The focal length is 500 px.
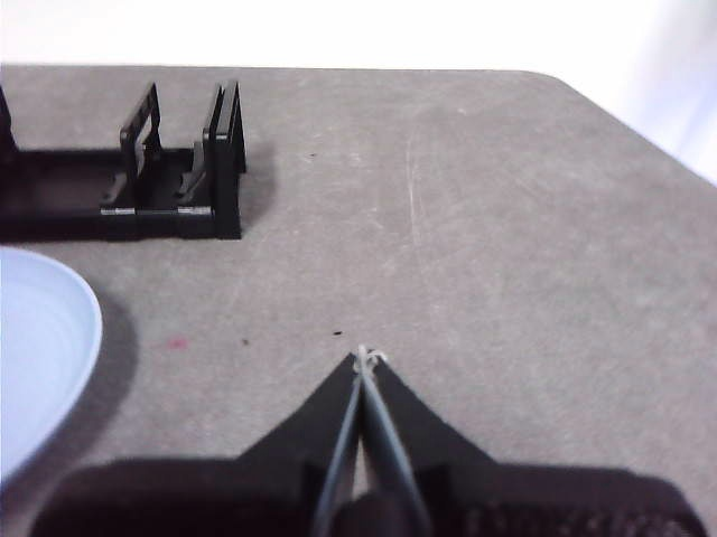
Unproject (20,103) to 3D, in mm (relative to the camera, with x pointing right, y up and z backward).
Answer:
(-375, 177, -546)

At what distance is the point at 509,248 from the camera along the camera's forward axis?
377mm

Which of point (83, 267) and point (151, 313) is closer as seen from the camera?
point (151, 313)

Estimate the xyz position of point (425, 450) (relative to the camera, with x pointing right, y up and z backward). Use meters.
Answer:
(0.009, -0.030, -0.083)

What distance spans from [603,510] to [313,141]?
1.619 feet

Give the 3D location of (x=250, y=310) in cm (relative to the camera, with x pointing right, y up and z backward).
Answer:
(-7.1, -2.7, -30.7)

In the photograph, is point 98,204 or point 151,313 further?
point 98,204

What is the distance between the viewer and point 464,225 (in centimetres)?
40.0

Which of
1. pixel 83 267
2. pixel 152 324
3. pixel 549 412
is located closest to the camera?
pixel 549 412

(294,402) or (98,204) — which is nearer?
(294,402)

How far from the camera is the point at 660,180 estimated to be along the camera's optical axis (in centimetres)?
48.5

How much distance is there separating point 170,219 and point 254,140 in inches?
7.07

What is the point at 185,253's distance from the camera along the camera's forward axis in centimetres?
35.0

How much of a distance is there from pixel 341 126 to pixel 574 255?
0.291 meters

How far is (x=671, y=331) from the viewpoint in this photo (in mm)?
314

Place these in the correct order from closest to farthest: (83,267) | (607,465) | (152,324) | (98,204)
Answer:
(607,465), (152,324), (83,267), (98,204)

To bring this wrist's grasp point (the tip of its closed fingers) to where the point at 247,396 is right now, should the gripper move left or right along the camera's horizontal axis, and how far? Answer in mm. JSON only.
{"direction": "left", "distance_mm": 62}

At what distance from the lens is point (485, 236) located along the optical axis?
1.277 ft

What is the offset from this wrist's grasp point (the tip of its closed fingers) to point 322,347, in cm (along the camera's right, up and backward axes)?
(-2.7, -1.6, -16.3)

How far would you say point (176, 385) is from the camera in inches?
10.19

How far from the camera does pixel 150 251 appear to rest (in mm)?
348

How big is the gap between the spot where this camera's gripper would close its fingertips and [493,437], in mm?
146

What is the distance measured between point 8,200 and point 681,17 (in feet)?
2.766

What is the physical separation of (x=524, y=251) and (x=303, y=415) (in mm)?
314

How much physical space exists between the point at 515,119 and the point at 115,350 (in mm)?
500

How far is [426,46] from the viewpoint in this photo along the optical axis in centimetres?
72.7

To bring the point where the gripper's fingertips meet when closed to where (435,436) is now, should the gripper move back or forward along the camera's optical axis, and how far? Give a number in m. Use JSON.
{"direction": "back", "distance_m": 0.036}
